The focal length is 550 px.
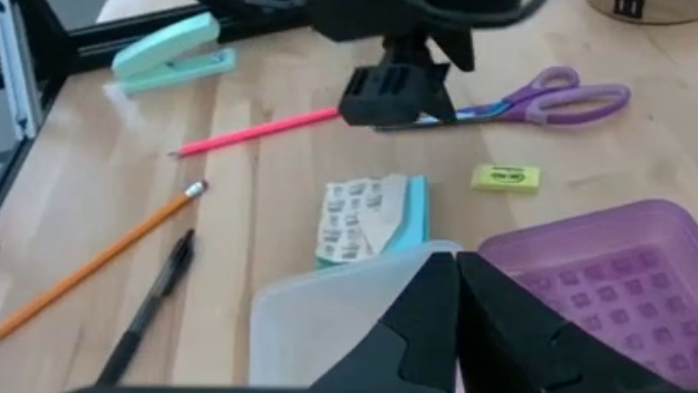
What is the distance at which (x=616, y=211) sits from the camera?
0.331m

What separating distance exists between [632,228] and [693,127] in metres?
0.133

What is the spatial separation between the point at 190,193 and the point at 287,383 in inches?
7.61

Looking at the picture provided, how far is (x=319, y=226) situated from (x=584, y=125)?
0.733 ft

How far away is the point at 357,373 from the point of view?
2.44 inches

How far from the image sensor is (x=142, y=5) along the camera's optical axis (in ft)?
2.358

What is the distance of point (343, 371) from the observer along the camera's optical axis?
6.3cm

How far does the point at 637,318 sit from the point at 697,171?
0.136 metres

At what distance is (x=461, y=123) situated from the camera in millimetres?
456

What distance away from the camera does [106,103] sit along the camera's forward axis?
586 mm

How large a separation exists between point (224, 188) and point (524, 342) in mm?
412

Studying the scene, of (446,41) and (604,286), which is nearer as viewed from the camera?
(604,286)

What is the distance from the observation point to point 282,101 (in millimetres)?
528

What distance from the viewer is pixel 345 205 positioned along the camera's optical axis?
0.406 metres

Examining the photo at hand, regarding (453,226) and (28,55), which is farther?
(28,55)

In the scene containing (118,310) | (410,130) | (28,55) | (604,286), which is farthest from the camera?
(28,55)

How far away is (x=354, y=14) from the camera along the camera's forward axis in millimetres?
254

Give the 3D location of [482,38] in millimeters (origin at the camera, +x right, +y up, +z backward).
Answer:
(133, 158, -536)

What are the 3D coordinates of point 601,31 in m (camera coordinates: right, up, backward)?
(0.243, 0.159, -0.506)

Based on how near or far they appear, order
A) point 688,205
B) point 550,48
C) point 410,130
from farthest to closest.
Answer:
point 550,48, point 410,130, point 688,205

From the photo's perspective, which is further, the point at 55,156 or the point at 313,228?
the point at 55,156

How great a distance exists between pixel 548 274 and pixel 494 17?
16.0 centimetres

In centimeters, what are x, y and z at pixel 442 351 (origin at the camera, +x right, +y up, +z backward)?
(1.1, -1.9, -6.6)
